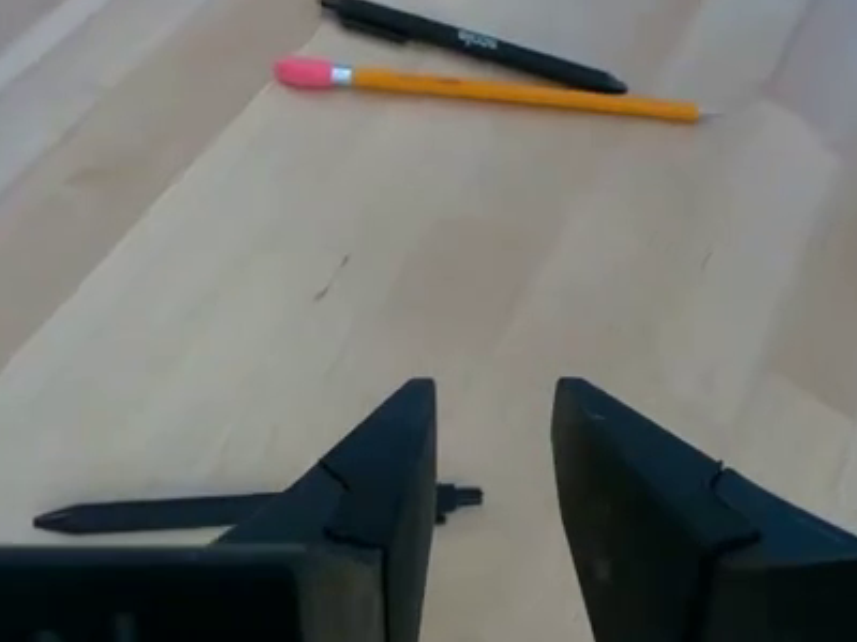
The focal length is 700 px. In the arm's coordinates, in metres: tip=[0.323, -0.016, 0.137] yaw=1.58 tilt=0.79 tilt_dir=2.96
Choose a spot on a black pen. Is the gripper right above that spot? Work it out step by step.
Black pen: at (157, 516)
Where the gripper would land: (383, 527)
Gap right in the picture ≈ -0.074 m
Gap up in the picture ≈ 0.002 m
Picture right, in the arm's axes = (cos(yaw), sin(yaw)) = (cos(1.58), sin(1.58)) = (-0.009, 1.000)
Picture up, in the arm's axes = (-sin(yaw), cos(yaw)) = (-1.000, -0.009)
Move = gap right * picture right + gap up * picture up = -0.074 * (-0.009, 1.000) + 0.002 * (-1.000, -0.009) = (-0.001, -0.074) m
Goal = tip + move = (0.323, -0.016) + (-0.001, -0.074) = (0.322, -0.090) m
Distance to move = sqrt((-0.001)^2 + (-0.074)^2) = 0.074 m
Lined up (within 0.02 m)? 0.074 >= 0.02, so no
